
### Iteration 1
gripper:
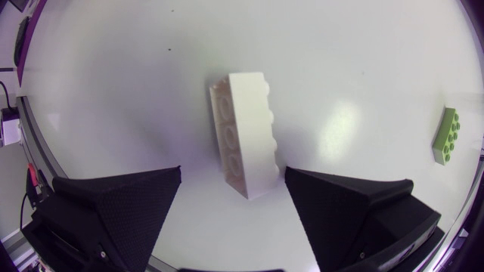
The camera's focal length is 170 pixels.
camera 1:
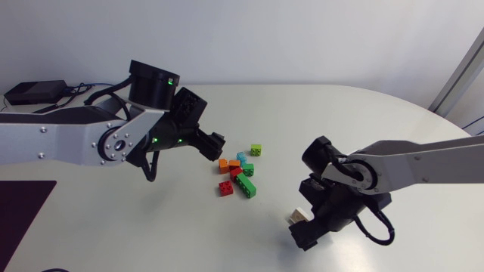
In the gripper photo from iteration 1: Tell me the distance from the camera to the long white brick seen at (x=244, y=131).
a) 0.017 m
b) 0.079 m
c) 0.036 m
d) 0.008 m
b
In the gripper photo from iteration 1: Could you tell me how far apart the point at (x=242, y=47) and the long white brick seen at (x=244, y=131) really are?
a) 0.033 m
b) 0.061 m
b

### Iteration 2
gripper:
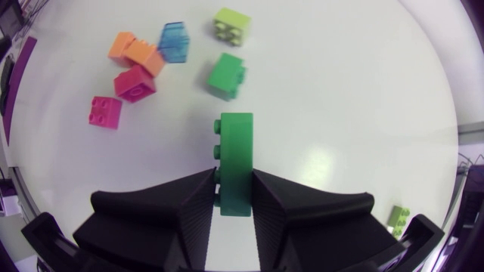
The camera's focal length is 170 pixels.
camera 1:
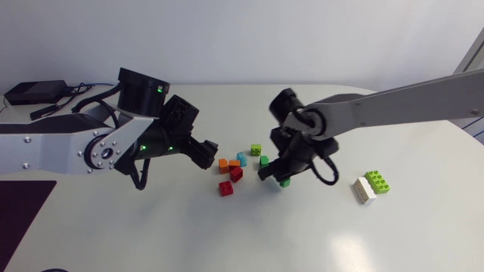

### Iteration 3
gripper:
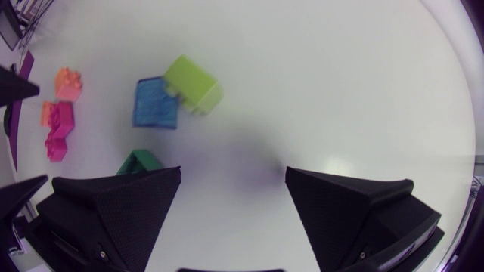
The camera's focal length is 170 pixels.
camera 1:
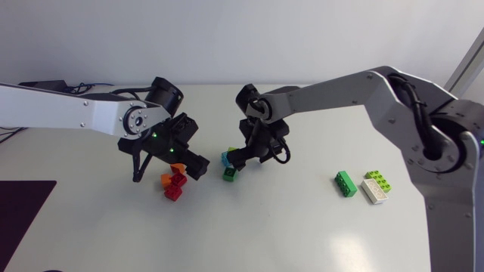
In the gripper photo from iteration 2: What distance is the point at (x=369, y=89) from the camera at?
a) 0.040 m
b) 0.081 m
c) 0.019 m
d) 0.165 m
d
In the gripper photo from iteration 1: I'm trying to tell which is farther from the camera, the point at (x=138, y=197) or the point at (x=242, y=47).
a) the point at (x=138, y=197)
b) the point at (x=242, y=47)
b
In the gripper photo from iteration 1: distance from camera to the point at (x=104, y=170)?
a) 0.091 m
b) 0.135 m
b
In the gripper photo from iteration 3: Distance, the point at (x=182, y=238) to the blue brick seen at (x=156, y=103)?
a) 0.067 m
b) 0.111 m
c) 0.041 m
b
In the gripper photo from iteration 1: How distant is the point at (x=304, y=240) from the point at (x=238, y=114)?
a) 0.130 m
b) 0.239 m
a
